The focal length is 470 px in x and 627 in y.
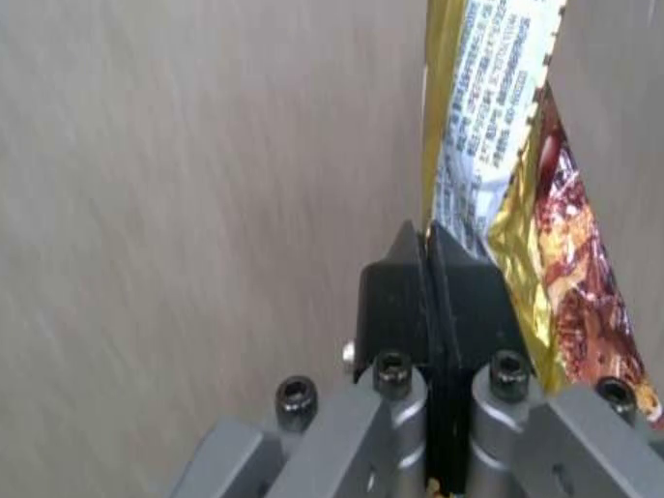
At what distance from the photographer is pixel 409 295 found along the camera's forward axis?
11.7 centimetres

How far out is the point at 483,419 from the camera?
89 mm

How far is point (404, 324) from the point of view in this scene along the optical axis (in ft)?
0.356

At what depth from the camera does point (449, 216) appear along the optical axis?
136 millimetres

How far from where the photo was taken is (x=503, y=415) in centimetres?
8.7

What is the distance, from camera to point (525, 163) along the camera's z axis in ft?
0.427

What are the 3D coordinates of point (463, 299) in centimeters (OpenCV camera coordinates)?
(3.2, 0.9, 11.2)

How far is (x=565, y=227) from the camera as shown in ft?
0.444

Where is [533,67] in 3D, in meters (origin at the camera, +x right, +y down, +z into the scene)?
(0.054, -0.037, 0.122)

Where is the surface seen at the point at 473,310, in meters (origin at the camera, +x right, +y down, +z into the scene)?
(0.034, 0.011, 0.109)

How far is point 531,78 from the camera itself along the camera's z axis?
122 millimetres

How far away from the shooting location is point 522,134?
12.6 cm
